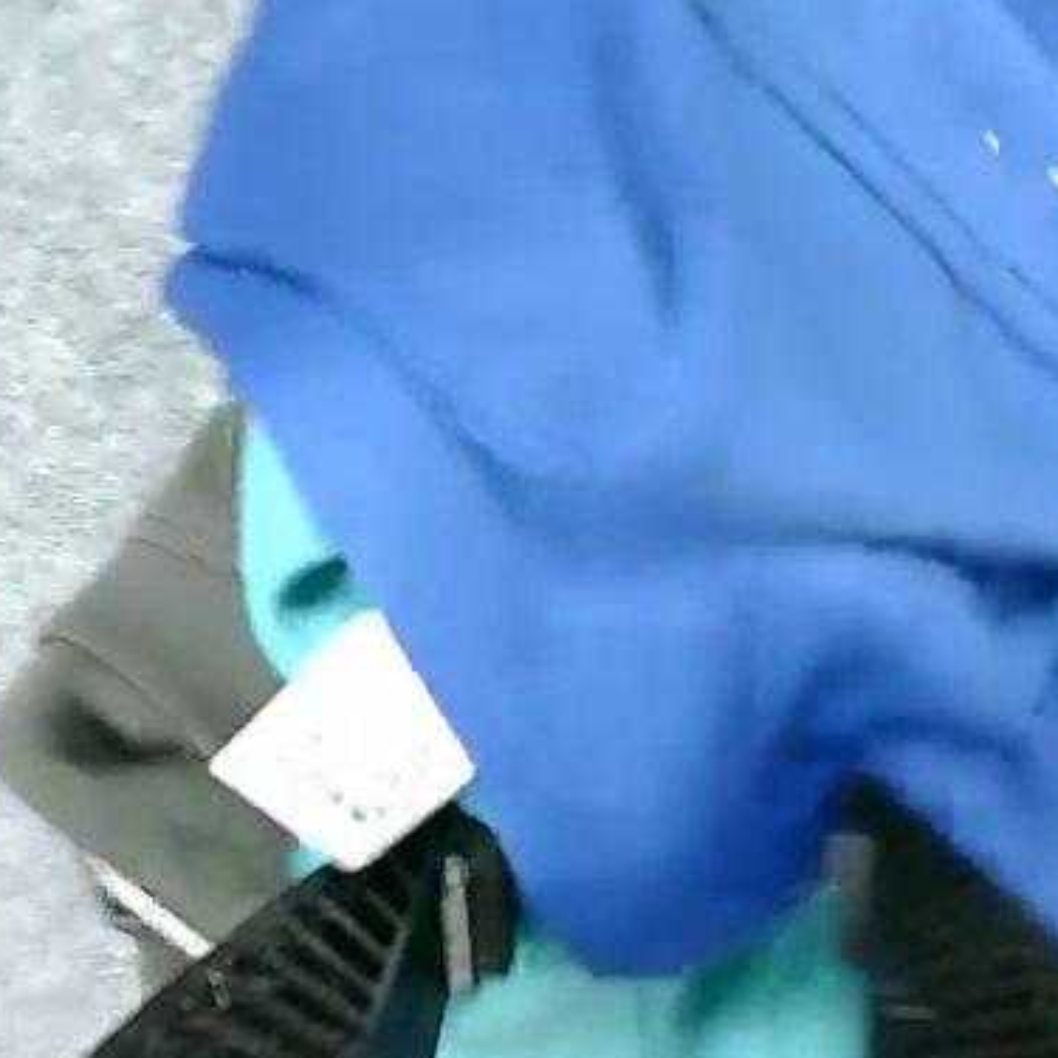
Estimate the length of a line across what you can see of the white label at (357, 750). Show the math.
Actual size ≈ 1.8 cm
Endpoints: (283, 825), (421, 687)
Size in the image = √((421 - 283)² + (825 - 687)²) = 195 px
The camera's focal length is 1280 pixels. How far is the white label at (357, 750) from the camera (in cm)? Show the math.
Depth = focal length × actual size / size in the image = 1280 × 1.8 / 195 = 11.8 cm
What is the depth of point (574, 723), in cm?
12.4
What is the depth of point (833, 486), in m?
0.128
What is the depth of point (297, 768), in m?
0.120
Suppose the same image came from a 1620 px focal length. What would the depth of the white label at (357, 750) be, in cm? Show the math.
Depth = focal length × actual size / size in the image = 1620 × 1.8 / 195 = 15.0 cm
